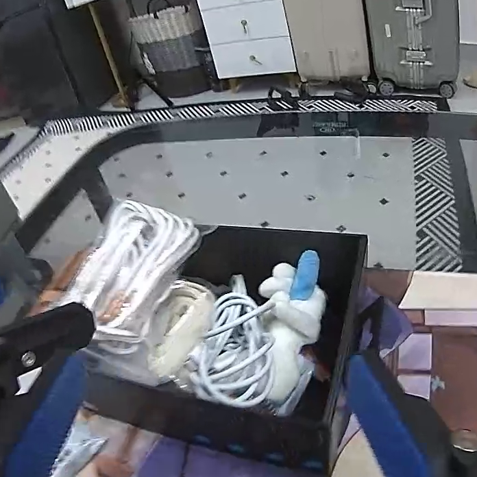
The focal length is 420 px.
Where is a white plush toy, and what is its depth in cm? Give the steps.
Position in the image: (293, 292)
Opposite edges: (266, 330), (319, 325)
Size in the image = sqrt((319 - 266)^2 + (330 - 325)^2) = 53 px
Real size ≈ 3.0 cm
Distance from the camera = focal length * real size / size in the image = 420 * 3.0 / 53 = 23.8 cm
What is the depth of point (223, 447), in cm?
21.9
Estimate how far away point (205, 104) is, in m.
1.744
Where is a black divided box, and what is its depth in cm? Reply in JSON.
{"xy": [301, 440], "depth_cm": 17.4}
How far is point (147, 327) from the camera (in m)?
0.231
